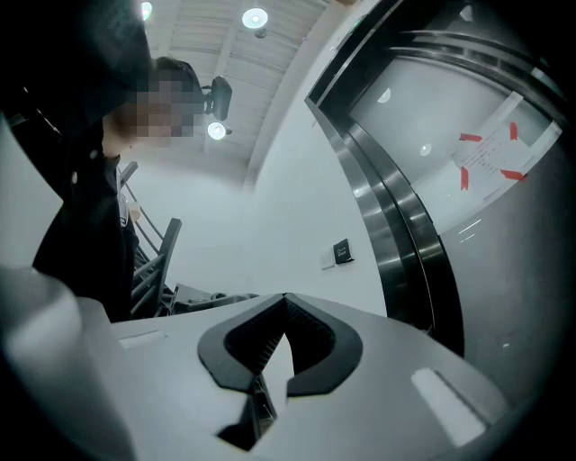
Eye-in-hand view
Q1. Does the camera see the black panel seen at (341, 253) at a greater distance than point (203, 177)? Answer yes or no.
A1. No

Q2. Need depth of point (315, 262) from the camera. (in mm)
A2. The depth is 726 millimeters.

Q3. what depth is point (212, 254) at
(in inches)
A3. Estimated at 127.6 inches.

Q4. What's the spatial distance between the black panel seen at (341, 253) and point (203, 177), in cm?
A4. Looks like 531.1 centimeters.

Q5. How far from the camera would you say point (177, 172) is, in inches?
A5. I'd say 151.1 inches.

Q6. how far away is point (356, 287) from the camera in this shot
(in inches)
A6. Roughly 17.9 inches.

